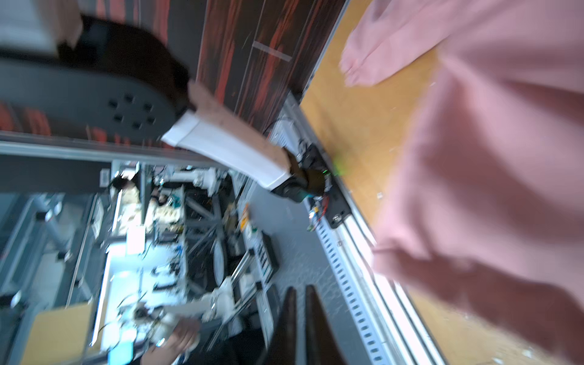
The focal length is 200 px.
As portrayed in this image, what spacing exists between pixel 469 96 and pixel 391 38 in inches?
6.87

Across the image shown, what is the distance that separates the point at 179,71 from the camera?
22.7cm

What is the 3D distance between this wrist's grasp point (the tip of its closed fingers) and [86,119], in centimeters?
21.4

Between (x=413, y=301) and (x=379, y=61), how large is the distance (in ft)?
1.275

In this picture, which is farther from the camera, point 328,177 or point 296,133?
point 296,133

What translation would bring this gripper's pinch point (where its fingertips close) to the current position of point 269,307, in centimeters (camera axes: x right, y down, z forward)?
(-9.6, 35.1, 59.3)

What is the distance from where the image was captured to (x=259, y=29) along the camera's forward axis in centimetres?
49.0

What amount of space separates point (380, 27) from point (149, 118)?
1.349ft

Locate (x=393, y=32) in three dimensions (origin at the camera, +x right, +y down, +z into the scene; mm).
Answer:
(169, -245, 360)

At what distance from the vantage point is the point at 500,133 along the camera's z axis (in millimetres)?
240

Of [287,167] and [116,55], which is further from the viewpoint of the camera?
[287,167]

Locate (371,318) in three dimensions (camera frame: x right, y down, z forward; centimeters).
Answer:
(13.2, 23.2, 36.6)

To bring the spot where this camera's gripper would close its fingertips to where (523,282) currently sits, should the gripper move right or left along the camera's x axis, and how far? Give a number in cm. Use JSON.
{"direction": "right", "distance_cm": 23.7}

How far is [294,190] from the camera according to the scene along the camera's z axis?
0.409 m

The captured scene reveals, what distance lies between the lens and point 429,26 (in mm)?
311

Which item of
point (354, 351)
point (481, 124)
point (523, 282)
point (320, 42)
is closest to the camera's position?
point (523, 282)

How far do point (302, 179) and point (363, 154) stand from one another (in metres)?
0.129

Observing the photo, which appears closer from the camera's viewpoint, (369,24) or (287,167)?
(287,167)

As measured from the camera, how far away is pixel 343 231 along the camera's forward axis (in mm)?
431

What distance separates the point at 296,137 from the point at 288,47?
224 millimetres

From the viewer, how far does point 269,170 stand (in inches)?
13.77

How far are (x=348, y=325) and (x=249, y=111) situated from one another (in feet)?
1.911

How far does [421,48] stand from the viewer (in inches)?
12.61

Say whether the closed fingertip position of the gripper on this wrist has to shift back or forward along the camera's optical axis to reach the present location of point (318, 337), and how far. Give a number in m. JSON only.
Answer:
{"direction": "back", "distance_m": 0.031}

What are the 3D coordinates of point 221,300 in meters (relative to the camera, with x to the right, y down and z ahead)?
(-0.346, 0.511, 0.931)

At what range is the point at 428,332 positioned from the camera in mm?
295

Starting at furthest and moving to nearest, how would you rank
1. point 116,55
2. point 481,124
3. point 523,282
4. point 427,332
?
point 427,332 > point 481,124 > point 523,282 > point 116,55
